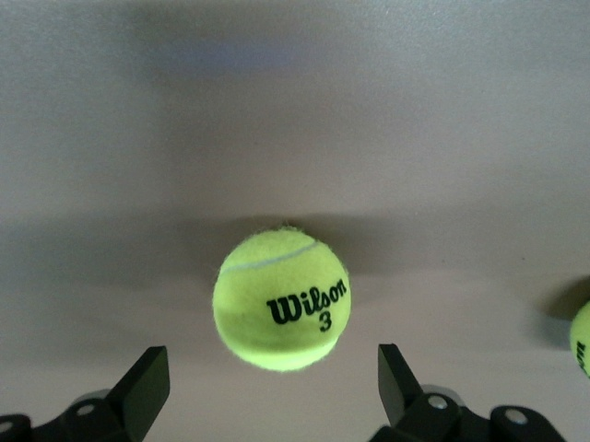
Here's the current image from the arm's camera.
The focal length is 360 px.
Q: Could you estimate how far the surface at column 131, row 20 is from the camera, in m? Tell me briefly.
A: It's about 0.146m away.
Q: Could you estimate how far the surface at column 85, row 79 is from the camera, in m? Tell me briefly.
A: It's about 0.158m away.
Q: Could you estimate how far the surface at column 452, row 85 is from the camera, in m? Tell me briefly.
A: It's about 0.156m away.
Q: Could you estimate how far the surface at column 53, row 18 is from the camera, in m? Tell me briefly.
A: It's about 0.146m away.
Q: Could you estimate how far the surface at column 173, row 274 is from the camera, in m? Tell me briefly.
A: It's about 0.214m away.
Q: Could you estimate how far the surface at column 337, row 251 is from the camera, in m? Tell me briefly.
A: It's about 0.203m away.
